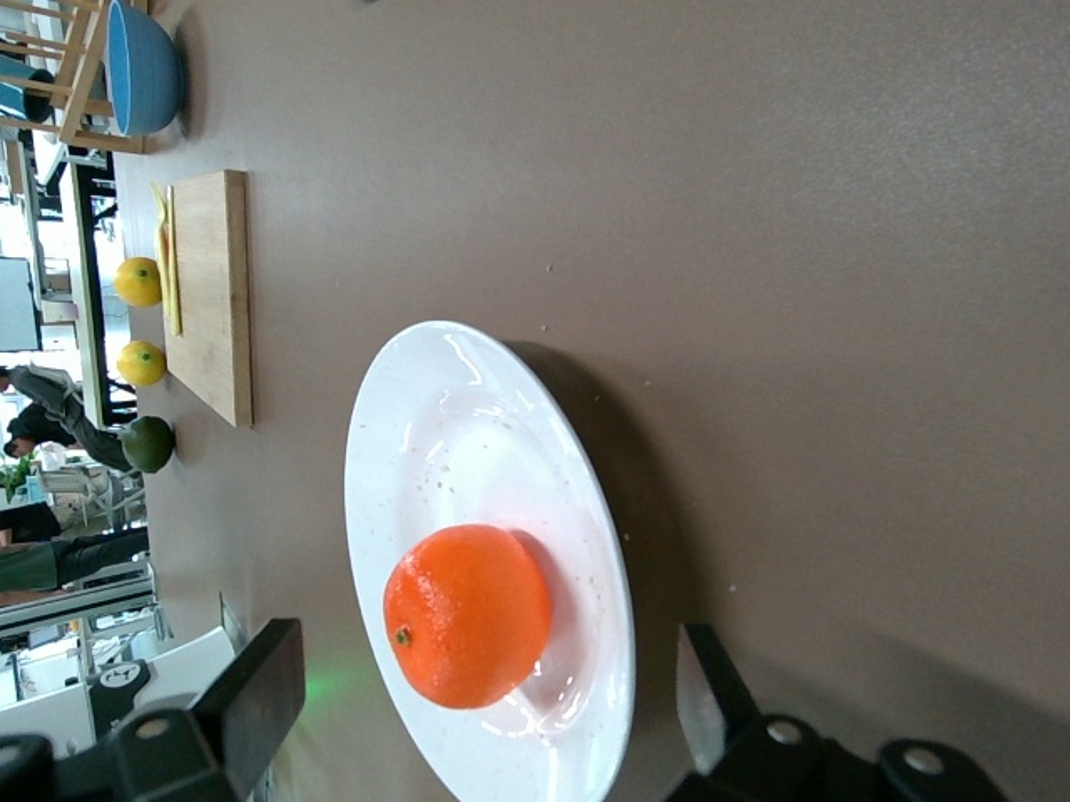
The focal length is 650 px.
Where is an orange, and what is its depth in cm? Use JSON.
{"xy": [465, 600], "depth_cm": 25.4}
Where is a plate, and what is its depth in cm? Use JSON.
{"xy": [462, 438], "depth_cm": 32.3}
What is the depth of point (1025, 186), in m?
0.14
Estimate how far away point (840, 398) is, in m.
0.18
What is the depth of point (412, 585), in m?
0.27
